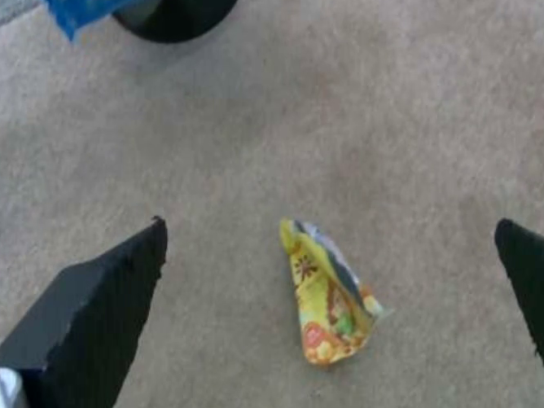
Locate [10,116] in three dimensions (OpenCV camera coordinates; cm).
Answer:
(-27.9, -7.0, 44.1)

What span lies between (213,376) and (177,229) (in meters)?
0.114

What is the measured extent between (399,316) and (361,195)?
98mm

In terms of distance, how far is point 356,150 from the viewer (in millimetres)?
401

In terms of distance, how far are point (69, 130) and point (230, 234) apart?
7.89 inches

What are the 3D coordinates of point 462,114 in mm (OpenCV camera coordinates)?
(203, -72, 410)

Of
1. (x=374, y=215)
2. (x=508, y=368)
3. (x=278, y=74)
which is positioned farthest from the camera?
(x=278, y=74)

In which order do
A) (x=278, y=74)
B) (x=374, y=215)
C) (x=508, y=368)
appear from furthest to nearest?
1. (x=278, y=74)
2. (x=374, y=215)
3. (x=508, y=368)

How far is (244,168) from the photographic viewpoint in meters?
0.401

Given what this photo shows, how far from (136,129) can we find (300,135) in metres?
0.173

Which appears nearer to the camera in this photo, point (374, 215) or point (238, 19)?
point (374, 215)

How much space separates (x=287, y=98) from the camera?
0.434m

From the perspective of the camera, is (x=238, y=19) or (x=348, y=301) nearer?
(x=348, y=301)

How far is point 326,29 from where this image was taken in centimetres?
47.4

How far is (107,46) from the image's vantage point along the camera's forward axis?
0.479m

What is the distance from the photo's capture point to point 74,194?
0.398 meters

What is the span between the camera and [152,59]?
467mm

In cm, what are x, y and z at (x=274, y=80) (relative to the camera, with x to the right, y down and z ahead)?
(0.3, -10.3, 44.5)

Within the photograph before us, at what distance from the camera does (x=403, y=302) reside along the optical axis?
0.329 m

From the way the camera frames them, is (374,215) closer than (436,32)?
Yes

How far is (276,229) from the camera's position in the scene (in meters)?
0.370

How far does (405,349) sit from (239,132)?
231 millimetres
